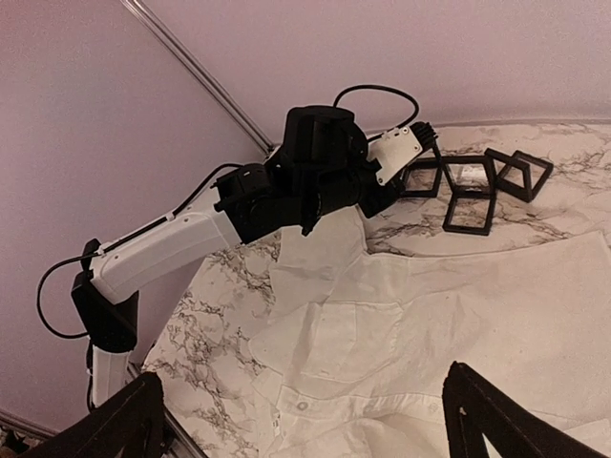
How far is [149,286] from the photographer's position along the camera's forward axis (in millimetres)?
748

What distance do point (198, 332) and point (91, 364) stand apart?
0.839ft

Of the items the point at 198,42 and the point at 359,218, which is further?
the point at 198,42

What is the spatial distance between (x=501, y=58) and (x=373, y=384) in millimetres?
506

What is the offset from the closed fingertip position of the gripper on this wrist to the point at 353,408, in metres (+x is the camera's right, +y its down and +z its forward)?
(0.056, 0.135, 0.206)

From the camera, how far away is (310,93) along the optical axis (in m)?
0.714

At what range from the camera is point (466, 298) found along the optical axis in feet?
1.079

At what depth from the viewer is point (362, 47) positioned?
1.767 feet

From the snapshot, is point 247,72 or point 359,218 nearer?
point 359,218

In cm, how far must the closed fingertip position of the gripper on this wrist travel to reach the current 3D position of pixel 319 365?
30.3

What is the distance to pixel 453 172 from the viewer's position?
43.6 centimetres

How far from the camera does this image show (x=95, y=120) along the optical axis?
64.3 cm

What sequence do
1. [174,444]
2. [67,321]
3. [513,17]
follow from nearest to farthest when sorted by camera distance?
[513,17] < [174,444] < [67,321]

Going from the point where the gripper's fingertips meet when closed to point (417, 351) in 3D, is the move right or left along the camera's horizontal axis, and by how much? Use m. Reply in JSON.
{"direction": "right", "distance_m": 0.125}

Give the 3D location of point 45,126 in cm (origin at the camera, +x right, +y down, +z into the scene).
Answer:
(-56.1, -22.2, 55.9)

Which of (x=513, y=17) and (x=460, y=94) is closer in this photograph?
(x=513, y=17)

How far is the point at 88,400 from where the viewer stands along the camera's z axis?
0.455 meters

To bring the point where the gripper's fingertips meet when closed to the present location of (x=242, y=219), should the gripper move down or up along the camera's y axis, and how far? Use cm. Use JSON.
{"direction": "up", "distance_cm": 5.9}

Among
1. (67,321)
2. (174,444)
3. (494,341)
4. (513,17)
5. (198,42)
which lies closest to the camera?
(494,341)

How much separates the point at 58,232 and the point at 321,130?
63.3cm

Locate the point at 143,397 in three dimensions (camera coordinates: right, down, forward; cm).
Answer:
(-4.6, 5.1, 8.2)

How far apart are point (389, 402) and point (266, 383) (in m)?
0.194

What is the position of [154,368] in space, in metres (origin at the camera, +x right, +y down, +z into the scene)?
(-0.328, 0.325, 0.656)

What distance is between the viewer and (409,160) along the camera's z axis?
1.242ft

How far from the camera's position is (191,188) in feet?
2.755

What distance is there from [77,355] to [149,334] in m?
0.198

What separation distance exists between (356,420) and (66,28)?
3.088 ft
